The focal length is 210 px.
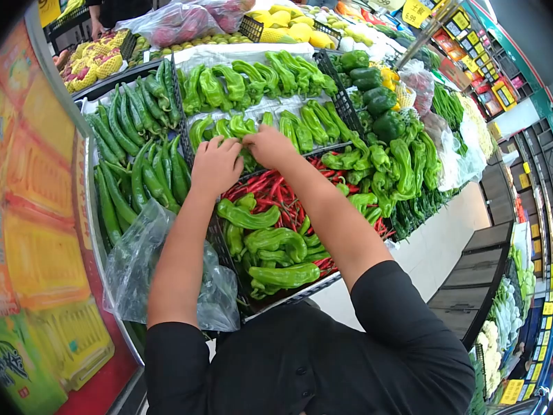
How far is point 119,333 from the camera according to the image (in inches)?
9.49

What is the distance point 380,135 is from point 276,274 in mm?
543

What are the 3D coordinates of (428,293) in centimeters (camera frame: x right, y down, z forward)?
(174.4, 97.6, 183.3)

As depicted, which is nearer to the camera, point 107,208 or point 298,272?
point 107,208

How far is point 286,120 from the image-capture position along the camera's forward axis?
0.588 m

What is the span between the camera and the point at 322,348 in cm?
21.8

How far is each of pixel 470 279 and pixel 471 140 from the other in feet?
6.106

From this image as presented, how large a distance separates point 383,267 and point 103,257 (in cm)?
47.5

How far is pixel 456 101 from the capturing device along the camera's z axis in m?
1.021

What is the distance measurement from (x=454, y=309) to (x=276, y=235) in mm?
2101

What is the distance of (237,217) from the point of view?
42.7 centimetres

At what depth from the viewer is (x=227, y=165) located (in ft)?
1.379

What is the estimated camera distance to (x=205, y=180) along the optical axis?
0.396 metres

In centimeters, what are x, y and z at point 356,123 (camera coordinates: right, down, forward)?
(25.9, -27.6, 62.5)

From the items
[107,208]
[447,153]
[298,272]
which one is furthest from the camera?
[447,153]

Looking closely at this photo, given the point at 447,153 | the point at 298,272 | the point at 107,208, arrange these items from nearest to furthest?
the point at 107,208 → the point at 298,272 → the point at 447,153

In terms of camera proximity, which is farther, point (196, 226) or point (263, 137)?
point (263, 137)

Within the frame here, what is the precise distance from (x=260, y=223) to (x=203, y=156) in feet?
0.611

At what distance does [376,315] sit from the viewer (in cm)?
22.1

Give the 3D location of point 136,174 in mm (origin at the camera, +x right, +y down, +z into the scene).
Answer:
(-266, -65, 340)

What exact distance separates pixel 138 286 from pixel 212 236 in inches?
8.39

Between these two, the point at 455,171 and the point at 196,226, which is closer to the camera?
the point at 196,226

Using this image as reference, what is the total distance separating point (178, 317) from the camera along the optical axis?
24.2cm
